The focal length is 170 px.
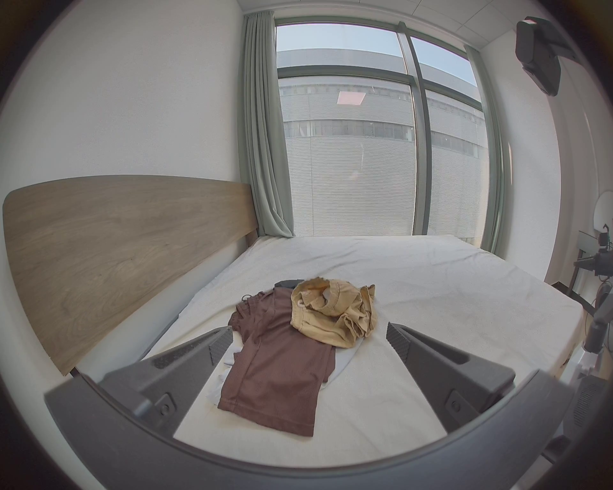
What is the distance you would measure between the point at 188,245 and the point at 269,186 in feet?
2.785

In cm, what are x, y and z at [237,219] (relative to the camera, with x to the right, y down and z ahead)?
(-47.4, -17.6, 108.0)

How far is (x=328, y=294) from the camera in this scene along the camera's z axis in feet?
1.586

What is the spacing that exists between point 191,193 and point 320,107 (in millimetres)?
1403

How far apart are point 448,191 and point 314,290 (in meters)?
1.797

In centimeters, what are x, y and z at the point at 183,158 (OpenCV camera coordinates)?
(-56.3, -40.2, 59.9)

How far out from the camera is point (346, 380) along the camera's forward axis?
294 mm

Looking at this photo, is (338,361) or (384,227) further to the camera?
(384,227)

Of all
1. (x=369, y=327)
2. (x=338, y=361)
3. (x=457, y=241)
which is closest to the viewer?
(x=338, y=361)

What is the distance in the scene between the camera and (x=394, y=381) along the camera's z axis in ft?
0.889

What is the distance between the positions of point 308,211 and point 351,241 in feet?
1.687

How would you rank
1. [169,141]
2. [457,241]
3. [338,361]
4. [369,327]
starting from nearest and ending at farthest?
[338,361]
[369,327]
[169,141]
[457,241]

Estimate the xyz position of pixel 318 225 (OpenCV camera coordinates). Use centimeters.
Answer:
(11.9, -19.5, 158.7)

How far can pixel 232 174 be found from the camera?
1.127 meters

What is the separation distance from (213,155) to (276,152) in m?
0.536

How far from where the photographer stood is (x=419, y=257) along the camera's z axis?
904 mm

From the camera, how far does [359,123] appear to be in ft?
4.283

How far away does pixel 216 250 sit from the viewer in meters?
0.823

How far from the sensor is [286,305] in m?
0.467

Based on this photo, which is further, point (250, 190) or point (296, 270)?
point (250, 190)

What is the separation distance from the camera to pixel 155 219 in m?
0.442

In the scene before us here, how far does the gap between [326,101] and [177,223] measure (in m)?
1.608

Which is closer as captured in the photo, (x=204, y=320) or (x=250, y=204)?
(x=204, y=320)
